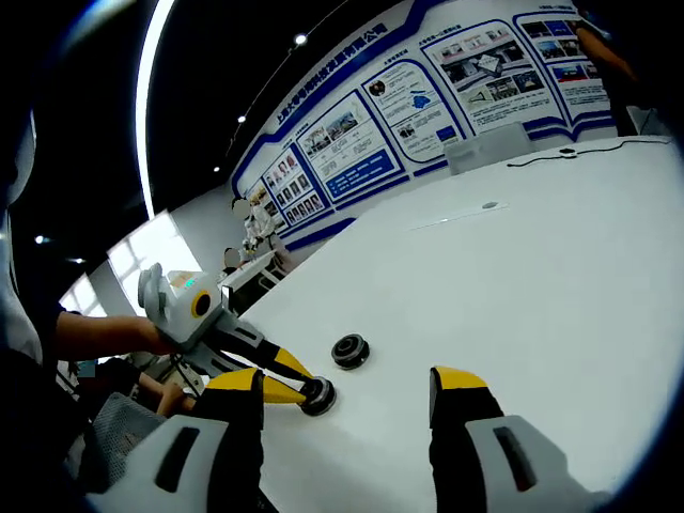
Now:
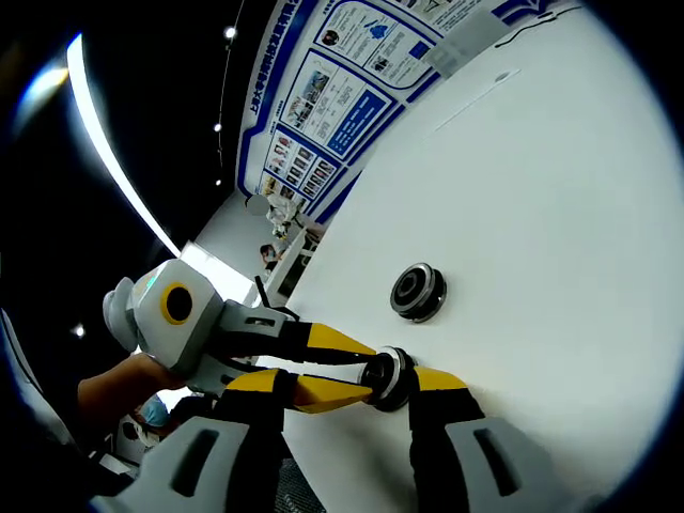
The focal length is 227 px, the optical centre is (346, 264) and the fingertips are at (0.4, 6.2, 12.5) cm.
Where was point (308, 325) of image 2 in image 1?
[277, 347]
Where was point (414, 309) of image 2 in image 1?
[344, 360]
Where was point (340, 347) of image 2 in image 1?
[293, 368]
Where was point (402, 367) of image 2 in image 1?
[326, 391]
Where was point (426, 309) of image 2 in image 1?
[352, 363]
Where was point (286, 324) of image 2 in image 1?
[263, 341]
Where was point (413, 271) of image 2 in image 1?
[351, 338]
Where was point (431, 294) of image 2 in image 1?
[357, 355]
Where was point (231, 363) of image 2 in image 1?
[220, 353]
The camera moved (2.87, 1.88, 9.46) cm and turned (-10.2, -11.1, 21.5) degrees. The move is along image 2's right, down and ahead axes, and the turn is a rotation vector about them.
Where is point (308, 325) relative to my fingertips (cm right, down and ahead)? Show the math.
Same point in image 1: (277, 347)
Lens distortion: small
Without the rotation = (277, 347) rotated by (10.2, 11.1, -21.5) degrees = (349, 313)
Parallax in x = 349 - 308 = 41 px
Pixels from centre = 349 - 346 = 3 px
Depth = (focal length * move right - pixels from centre * move ahead) / parallax = (227 * 2.87 - 3 * 9.46) / 41 = (651.49 - 28.38) / 41 = 623.11 / 41 = 15.2 cm
Right of the camera ≈ -2.7 cm
Down from the camera ≈ 4.2 cm
From the fingertips = (right, down, depth) - fingertips = (-2.7, 4.2, 15.2) - (0.4, 6.2, 12.5) = (-3.1, -2.0, 2.7) cm
Would closing now pinch that exact spot? no
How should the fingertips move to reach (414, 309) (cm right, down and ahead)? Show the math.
Same point in image 1: (344, 360)
Lens distortion: small
Without the rotation = (344, 360) rotated by (10.2, 11.1, -21.5) degrees = (414, 304)
Parallax in y = 304 - 309 = -5 px, too small to triangulate
Depth by eye ≈ 14.7 cm
Right of the camera ≈ 4.6 cm
Down from the camera ≈ 3.0 cm
From the fingertips = (right, down, depth) - fingertips = (4.6, 3.0, 14.7) - (0.4, 6.2, 12.5) = (4.2, -3.2, 2.2) cm
Would closing now pinch that exact spot? no
